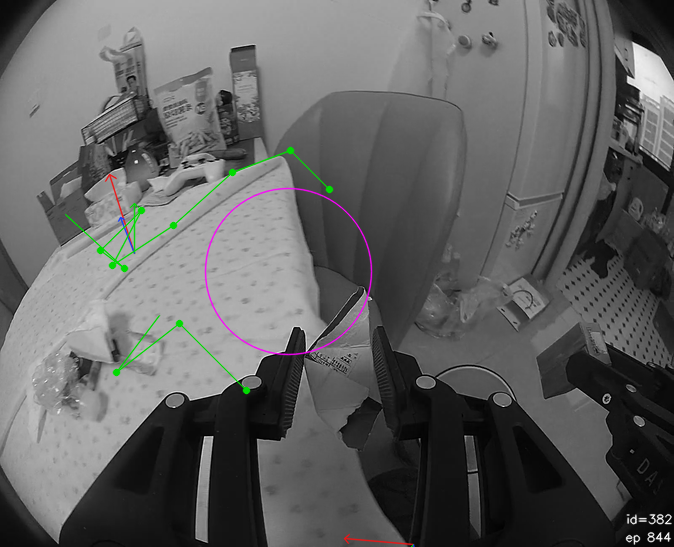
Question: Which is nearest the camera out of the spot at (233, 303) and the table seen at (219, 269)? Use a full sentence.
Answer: Of the table seen at (219, 269) and the spot at (233, 303), the one nearer the lens is the spot at (233, 303).

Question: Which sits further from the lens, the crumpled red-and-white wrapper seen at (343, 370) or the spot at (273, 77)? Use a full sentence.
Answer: Between the spot at (273, 77) and the crumpled red-and-white wrapper seen at (343, 370), the greater distance from the camera belongs to the spot at (273, 77).

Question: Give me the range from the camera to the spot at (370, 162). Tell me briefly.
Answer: The spot at (370, 162) sits 0.524 metres from the camera.

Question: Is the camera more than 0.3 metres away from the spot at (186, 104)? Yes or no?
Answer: Yes

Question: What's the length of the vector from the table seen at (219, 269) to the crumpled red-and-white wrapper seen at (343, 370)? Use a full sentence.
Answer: The segment joining the table seen at (219, 269) and the crumpled red-and-white wrapper seen at (343, 370) has a length of 0.228 metres.

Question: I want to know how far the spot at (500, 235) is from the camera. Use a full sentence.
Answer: Along the camera's viewing axis, the spot at (500, 235) is 0.830 metres out.

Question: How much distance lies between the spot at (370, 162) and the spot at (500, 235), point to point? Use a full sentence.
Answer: Going straight from the spot at (370, 162) to the spot at (500, 235) covers 0.628 metres.

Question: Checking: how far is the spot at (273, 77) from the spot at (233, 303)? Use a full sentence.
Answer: The spot at (233, 303) lies at a distance from the spot at (273, 77) of about 0.890 metres.

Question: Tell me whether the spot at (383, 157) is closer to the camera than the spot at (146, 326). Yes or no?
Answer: No

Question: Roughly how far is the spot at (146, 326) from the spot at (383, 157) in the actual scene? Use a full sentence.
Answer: Taking depth into account, the spot at (146, 326) and the spot at (383, 157) are 0.500 metres apart.

